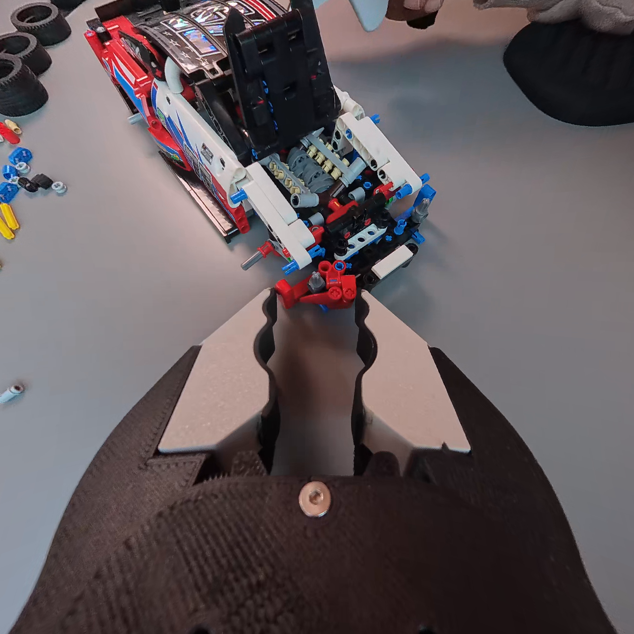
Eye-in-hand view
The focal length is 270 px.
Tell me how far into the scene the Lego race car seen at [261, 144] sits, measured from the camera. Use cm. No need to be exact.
14 cm.
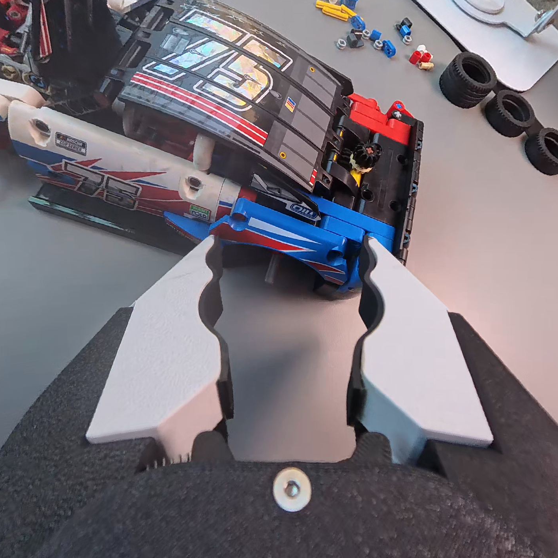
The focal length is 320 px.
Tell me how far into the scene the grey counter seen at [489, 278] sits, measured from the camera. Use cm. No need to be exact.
22 cm.
